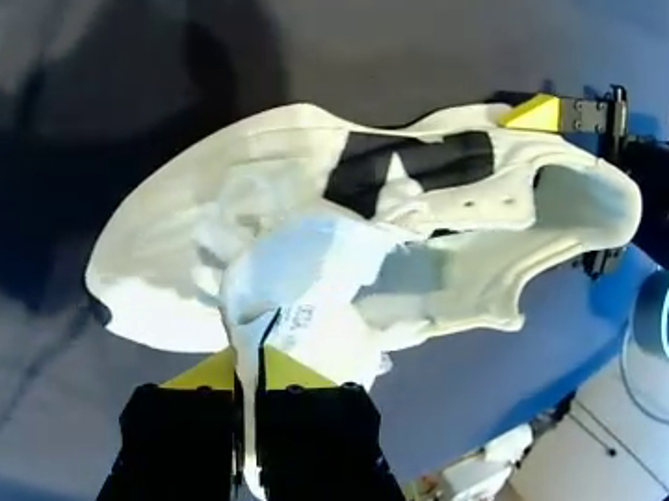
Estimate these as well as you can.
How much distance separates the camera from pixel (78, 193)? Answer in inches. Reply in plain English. I'd estimate 6.9 inches.
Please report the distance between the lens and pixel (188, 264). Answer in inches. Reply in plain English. 6.1 inches.
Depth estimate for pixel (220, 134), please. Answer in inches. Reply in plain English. It's roughly 6.9 inches from the lens.
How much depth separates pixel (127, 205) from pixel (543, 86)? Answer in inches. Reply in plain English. Roughly 4.5 inches farther from the camera.
